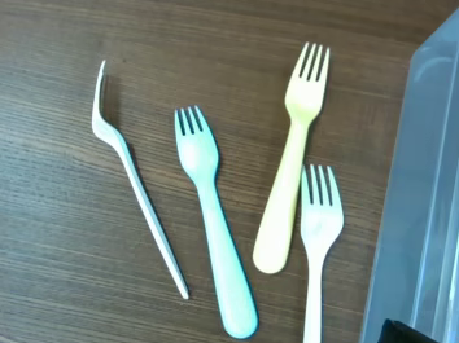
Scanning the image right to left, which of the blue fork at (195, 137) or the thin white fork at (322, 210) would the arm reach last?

The blue fork.

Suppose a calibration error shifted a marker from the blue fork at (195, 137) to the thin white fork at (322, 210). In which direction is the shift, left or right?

Right.

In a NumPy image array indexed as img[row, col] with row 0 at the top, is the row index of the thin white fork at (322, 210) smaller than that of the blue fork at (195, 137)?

No.

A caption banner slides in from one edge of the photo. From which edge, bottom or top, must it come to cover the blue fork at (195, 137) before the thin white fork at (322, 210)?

Top.

